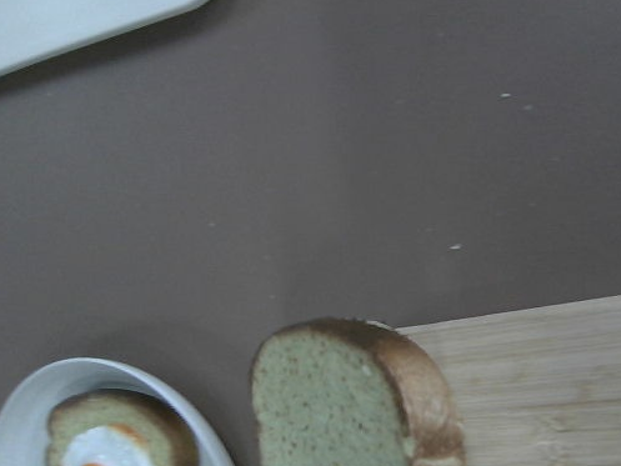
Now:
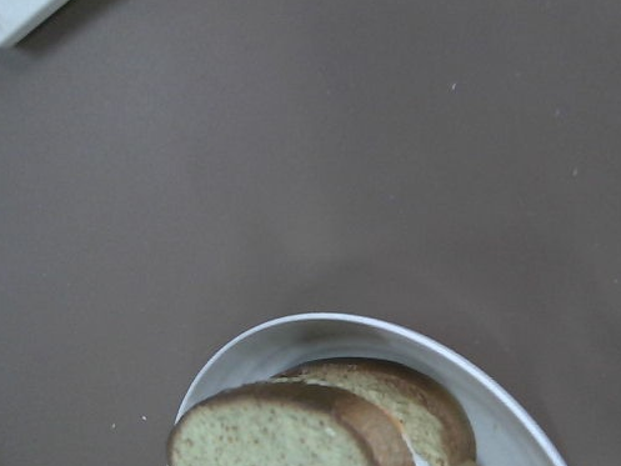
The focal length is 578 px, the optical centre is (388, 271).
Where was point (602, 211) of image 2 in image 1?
[286, 322]
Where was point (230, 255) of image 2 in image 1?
[61, 301]
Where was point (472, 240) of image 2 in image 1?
[214, 324]
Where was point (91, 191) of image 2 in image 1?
out of view
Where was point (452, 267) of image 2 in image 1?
[201, 340]
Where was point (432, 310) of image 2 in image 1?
[186, 366]
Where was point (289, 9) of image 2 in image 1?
[120, 141]
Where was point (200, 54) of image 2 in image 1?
[58, 153]
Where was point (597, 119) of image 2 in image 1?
[288, 264]
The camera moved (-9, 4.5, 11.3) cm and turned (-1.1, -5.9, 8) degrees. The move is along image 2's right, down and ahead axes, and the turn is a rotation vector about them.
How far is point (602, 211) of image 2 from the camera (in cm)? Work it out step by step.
Match in image 1: (286, 322)
Lens distortion: small
Without the rotation = (286, 322) rotated by (1.1, 5.9, -8) degrees = (354, 320)
Shift in x = 354 - 602 = -248 px
Pixels from centre = 354 - 388 = -34 px
Depth = (focal length · move right - pixels from centre · move ahead) / shift = (578 · (-9) - (-34) · 11.3) / (-248) = (-5202 - (-384.2)) / (-248) = -4817.8 / (-248) = 19.4 cm
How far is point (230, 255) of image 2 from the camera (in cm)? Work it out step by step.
Match in image 1: (61, 301)
Lens distortion: small
Without the rotation = (61, 301) rotated by (1.1, 5.9, -8) degrees = (142, 328)
Shift in x = 142 - 230 = -88 px
Pixels from centre = 142 - 388 = -246 px
Depth = (focal length · move right - pixels from centre · move ahead) / shift = (578 · (-9) - (-246) · 11.3) / (-88) = (-5202 - (-2779.8)) / (-88) = -2422.2 / (-88) = 27.5 cm
